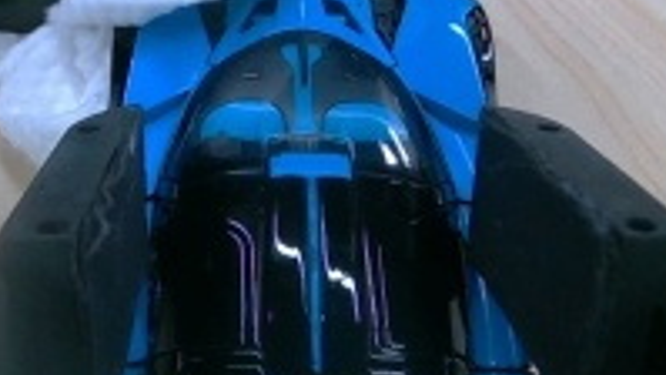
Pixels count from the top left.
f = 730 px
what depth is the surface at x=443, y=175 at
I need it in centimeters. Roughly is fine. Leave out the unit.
10
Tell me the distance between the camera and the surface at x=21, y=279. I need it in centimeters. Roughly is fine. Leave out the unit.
6
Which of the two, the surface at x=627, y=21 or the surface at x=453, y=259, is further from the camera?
surface at x=627, y=21
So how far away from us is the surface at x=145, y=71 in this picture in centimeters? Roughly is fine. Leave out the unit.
11
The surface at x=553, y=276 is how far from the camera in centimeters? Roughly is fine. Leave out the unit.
8
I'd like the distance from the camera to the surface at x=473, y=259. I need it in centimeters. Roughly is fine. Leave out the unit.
10
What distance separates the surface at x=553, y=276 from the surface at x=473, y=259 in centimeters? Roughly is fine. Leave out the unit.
2
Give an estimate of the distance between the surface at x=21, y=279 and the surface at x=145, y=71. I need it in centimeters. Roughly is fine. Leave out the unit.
5
